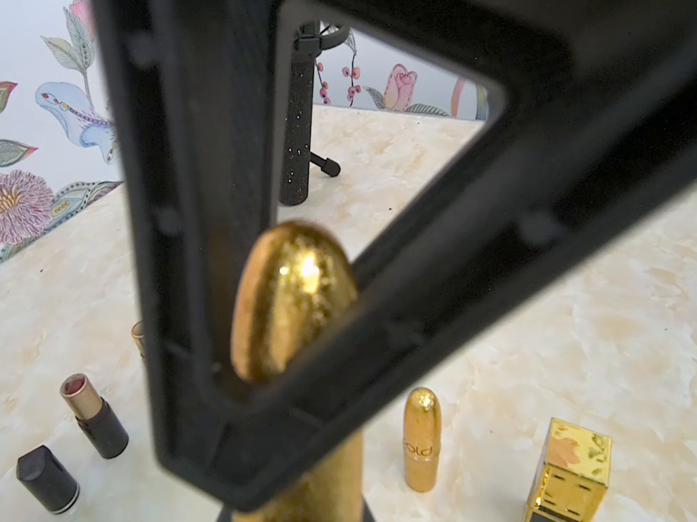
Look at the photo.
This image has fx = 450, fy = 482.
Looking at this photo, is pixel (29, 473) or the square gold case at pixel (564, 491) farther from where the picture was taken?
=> Pixel (29, 473).
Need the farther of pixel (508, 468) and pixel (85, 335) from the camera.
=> Pixel (85, 335).
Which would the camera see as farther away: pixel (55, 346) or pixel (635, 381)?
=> Pixel (55, 346).
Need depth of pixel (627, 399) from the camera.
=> Roughly 30.4 cm.
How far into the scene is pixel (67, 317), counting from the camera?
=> Roughly 39.3 cm.
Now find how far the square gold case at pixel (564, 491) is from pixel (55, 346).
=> Roughly 38.1 cm.
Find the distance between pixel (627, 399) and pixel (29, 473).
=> Roughly 36.0 cm.
